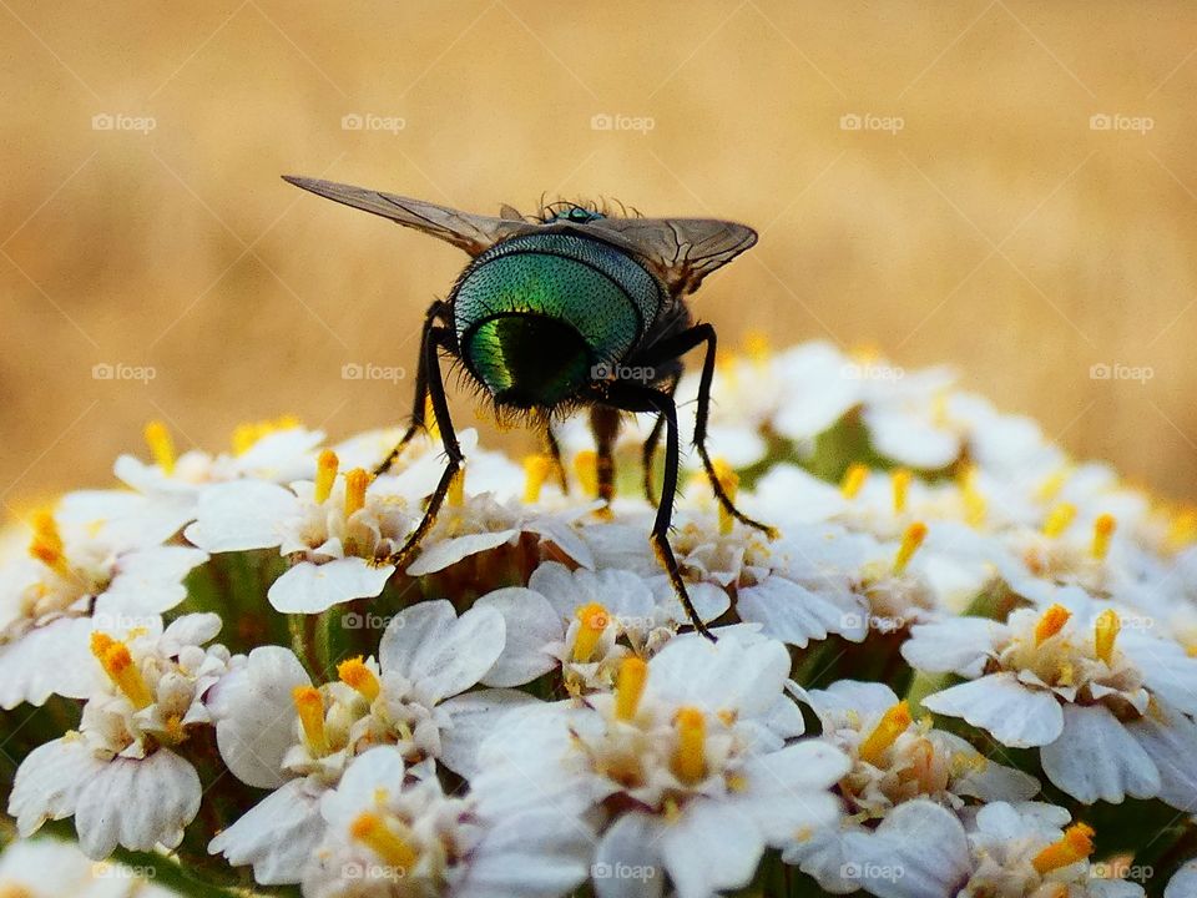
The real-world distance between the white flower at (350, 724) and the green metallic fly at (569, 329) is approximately 0.8 cm.
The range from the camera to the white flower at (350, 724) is 3.0 cm.
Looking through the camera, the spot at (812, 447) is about 4.6 cm away.
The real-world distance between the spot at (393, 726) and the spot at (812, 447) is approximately 1.9 cm.
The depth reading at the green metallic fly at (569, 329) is 3.3 cm.
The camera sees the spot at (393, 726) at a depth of 3.0 cm.
